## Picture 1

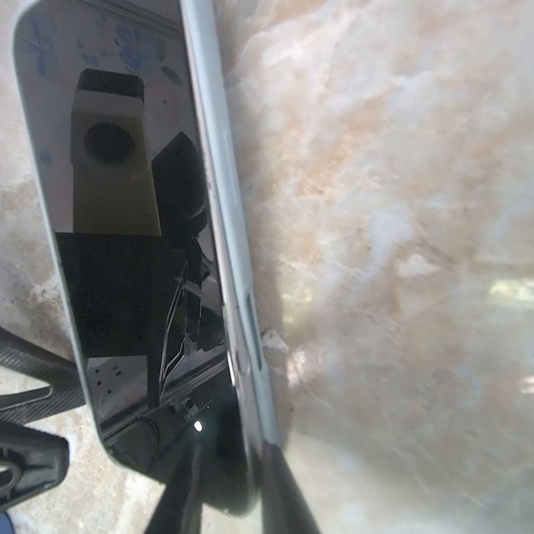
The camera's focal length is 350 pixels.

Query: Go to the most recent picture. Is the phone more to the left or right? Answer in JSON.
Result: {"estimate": "left"}
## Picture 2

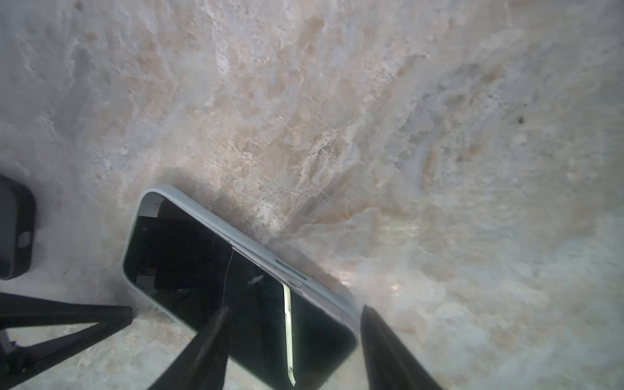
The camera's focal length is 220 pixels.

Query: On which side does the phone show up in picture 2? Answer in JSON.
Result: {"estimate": "left"}
